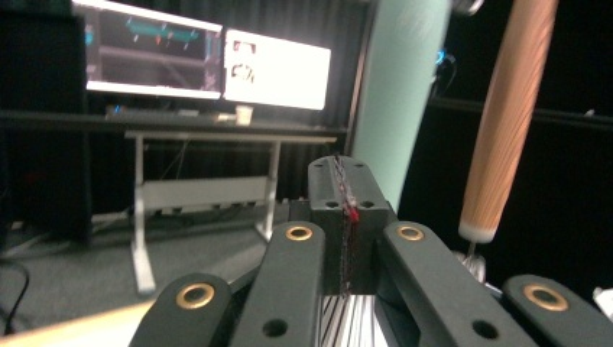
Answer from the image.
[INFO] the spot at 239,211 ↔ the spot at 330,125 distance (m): 1.0
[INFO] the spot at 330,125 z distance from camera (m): 2.5
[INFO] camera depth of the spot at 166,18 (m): 1.4
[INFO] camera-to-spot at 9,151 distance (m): 1.5
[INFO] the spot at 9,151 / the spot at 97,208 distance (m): 0.5
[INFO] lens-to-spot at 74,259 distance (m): 1.5
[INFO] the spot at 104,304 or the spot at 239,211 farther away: spot at 239,211
